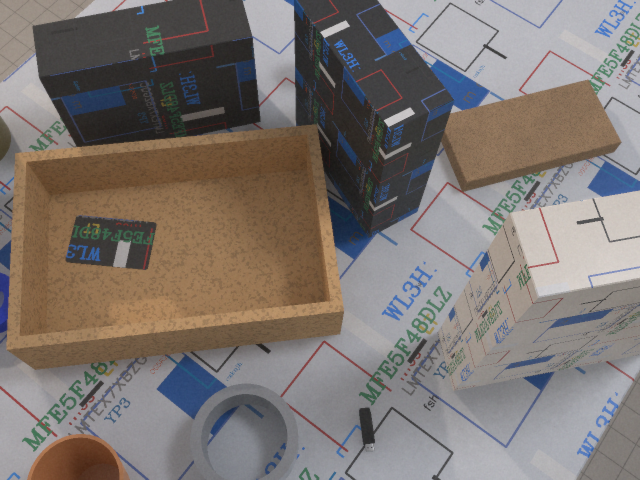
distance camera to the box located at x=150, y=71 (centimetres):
70
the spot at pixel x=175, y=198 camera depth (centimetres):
78
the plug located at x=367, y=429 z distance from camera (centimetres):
69
